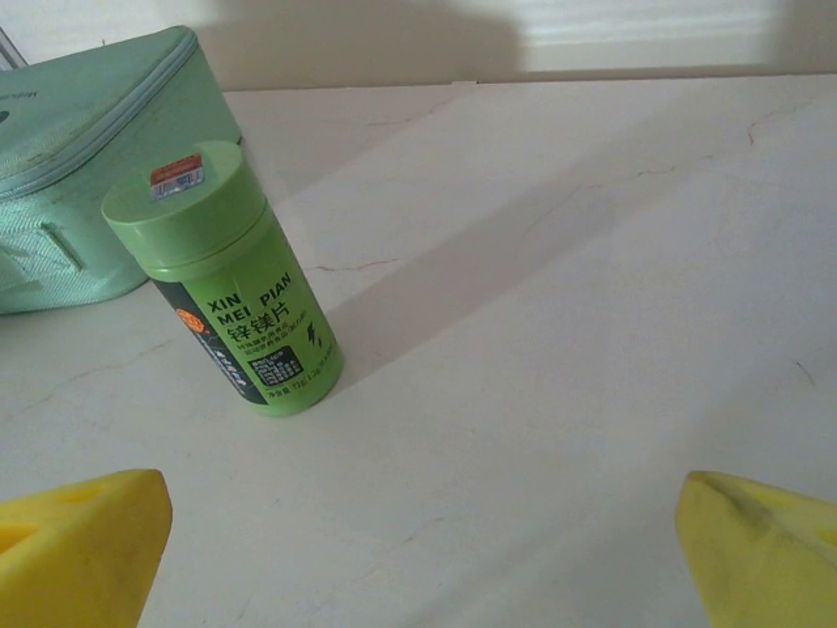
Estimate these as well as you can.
<question>Tell me the horizontal and vertical moves to align the end effector with the green bottle @ (229, 281). (in m) Tell me briefly.</question>
<answer>Move 0.066 m to the left and 0.004 m up.</answer>
<question>how far do I still have to push forward to be even with the green bottle @ (229, 281)
(in m) Tell me briefly.</question>
<answer>I'd say 0.091 m.</answer>
